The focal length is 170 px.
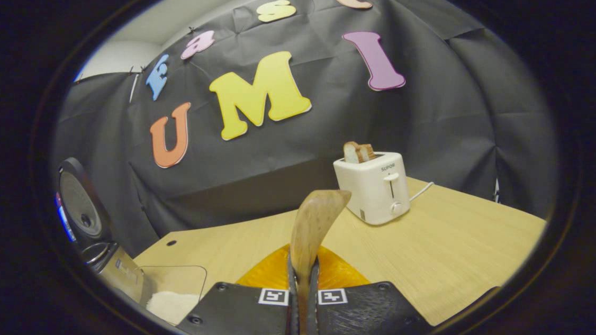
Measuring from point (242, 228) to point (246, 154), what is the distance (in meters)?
0.30

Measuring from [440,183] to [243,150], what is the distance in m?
0.78

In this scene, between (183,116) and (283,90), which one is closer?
(283,90)

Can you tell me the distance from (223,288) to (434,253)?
1.041 feet

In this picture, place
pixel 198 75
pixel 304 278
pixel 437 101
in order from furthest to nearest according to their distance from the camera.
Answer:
pixel 198 75, pixel 437 101, pixel 304 278

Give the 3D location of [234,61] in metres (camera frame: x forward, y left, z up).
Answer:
(0.575, 0.266, 0.517)

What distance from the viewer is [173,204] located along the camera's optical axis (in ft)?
2.31

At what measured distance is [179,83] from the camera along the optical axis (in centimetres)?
66.3

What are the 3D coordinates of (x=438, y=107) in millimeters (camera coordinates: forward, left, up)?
(465, -528, 278)

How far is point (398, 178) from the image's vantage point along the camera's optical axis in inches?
13.53

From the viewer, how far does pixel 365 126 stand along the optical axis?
0.53m

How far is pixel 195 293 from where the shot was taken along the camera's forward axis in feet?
0.71

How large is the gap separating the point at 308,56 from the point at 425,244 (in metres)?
0.70

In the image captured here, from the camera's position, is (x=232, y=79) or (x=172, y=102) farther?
(x=172, y=102)

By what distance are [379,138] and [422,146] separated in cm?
18.4

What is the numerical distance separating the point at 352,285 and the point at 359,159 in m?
0.40

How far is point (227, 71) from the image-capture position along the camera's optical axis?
1.929ft

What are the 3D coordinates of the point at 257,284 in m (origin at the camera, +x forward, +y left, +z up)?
(0.074, 0.023, -0.074)

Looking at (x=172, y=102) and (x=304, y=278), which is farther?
(x=172, y=102)

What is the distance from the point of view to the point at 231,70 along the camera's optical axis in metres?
0.58

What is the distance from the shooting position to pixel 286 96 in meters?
0.55

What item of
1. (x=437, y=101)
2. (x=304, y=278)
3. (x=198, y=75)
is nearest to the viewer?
(x=304, y=278)

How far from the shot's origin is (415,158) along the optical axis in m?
0.54
